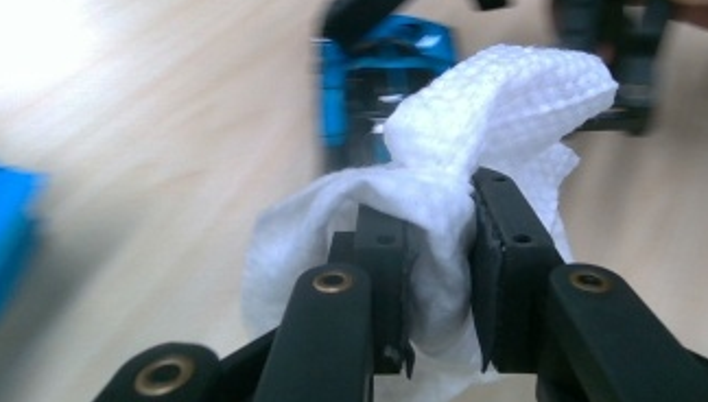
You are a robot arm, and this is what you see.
Measured from the camera, the farther of the spot at (676,84) and the wipe located at (449,199) is the spot at (676,84).
Measured from the camera, the farther of the spot at (248,232) and the spot at (149,60) is the spot at (149,60).
Measured from the camera, the farther of the spot at (119,40) and the spot at (193,311) is the spot at (119,40).
Measured from the camera, the farther of the spot at (33,267) and the spot at (503,352) is the spot at (33,267).
